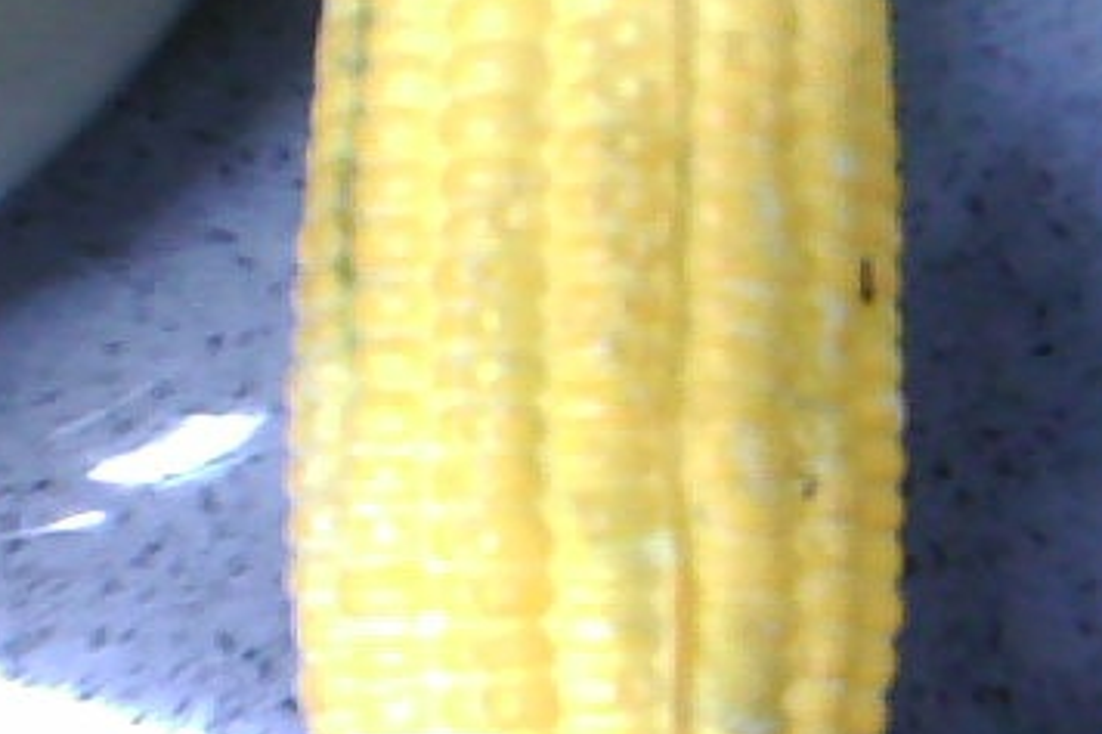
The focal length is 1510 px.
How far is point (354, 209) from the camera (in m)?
0.105
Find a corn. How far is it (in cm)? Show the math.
Pixel: (595, 407)
Opposite edges: (292, 554), (896, 554)
Span in the image = 896 − 292 = 604 px
Actual span ≈ 4.2 cm
Depth = focal length × actual span / span in the image = 1510 × 4.2 / 604 = 10.5 cm
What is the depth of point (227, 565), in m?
0.180
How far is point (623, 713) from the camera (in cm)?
9.5
